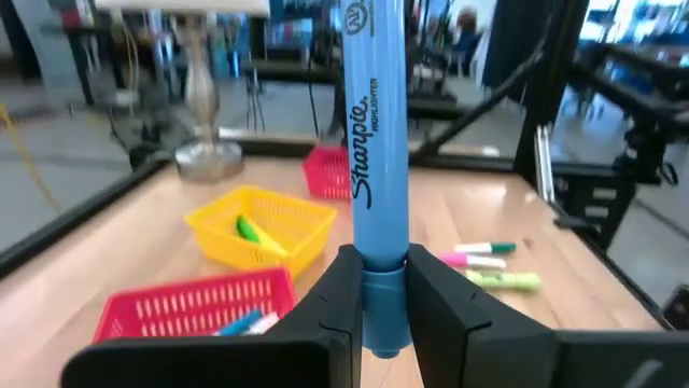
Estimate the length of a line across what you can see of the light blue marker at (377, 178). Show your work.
Real span: about 1.6 cm
Edges: (351, 179), (407, 177)
Span in the image = sqrt((407 - 351)^2 + (179 - 177)^2) = 56 px
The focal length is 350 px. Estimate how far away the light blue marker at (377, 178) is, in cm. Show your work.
Distance from the camera = focal length * real span / span in the image = 350 * 1.6 / 56 = 10.0 cm
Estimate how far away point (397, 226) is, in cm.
9.8
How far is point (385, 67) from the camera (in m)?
0.092
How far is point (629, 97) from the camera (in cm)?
71.0
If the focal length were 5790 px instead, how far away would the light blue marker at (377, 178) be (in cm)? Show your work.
Distance from the camera = focal length * real span / span in the image = 5790 * 1.6 / 56 = 165.4 cm
